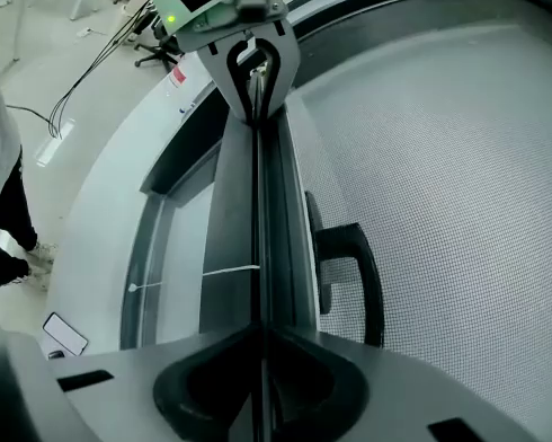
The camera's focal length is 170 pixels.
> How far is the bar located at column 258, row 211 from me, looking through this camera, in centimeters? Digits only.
14.2
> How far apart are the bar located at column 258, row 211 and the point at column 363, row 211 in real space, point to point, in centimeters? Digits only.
11.4
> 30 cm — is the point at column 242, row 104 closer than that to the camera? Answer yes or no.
yes
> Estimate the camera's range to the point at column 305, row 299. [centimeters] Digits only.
11.1
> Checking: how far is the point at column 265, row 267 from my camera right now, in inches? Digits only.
5.0
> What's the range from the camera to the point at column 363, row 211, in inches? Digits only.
6.9
